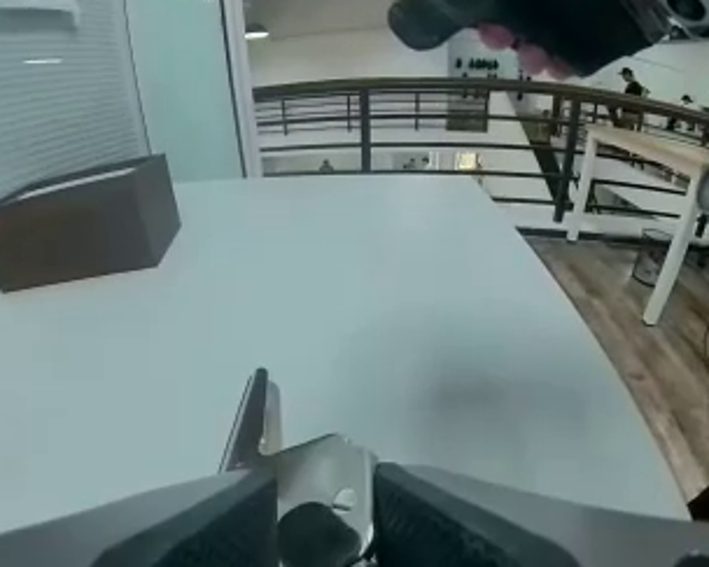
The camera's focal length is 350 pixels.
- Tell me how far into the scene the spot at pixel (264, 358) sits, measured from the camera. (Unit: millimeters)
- ~212 mm
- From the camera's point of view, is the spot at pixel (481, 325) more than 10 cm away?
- Yes
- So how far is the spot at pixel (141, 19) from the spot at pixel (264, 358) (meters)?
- ~1.629 m
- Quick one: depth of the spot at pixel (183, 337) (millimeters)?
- ~230 mm
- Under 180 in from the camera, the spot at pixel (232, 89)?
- Yes
